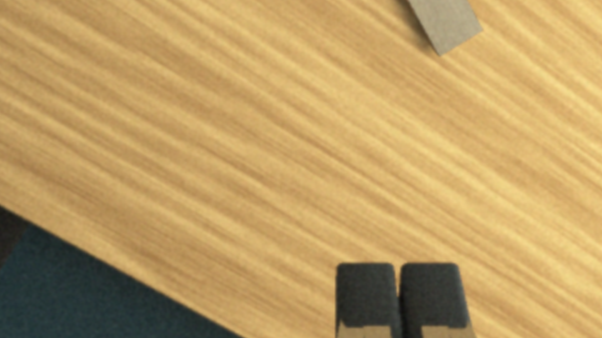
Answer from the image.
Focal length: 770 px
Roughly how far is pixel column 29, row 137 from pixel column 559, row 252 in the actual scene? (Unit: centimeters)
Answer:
30.9
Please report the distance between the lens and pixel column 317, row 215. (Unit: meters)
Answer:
0.438
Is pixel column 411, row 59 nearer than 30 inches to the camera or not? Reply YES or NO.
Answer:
YES
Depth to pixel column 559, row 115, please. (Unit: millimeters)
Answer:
426
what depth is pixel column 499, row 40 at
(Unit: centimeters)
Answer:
40.9
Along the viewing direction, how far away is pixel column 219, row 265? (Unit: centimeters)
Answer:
44.5
